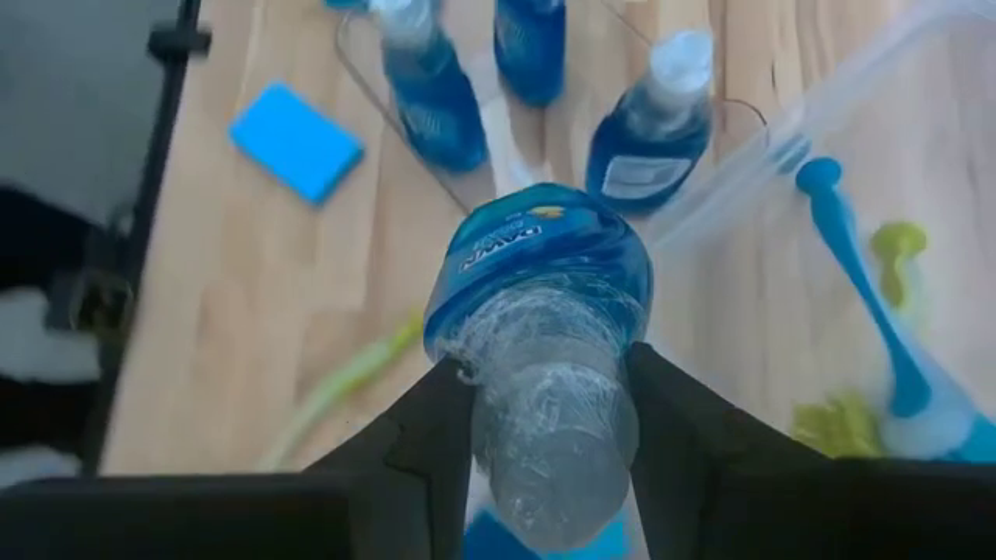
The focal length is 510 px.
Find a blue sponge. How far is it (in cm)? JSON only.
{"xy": [308, 153], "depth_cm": 41.9}
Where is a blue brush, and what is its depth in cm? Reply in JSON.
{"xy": [936, 427], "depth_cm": 19.9}
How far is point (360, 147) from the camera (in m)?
0.420
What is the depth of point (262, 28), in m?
0.471
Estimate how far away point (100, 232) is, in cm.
40.2
